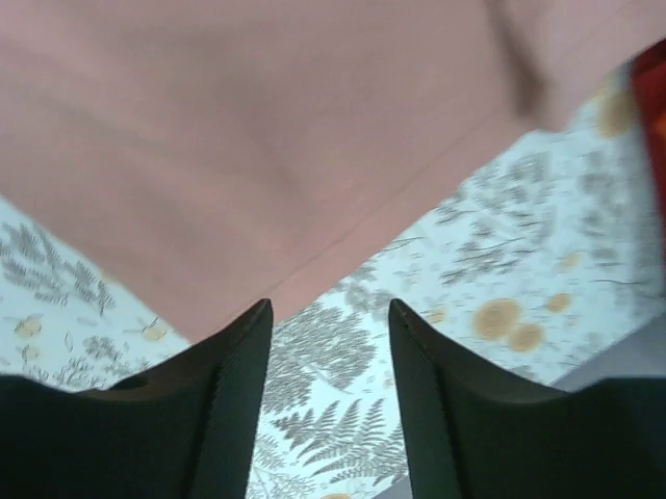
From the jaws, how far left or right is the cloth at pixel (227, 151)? Left 55 millimetres
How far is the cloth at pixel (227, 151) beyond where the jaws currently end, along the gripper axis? Roughly 100 millimetres
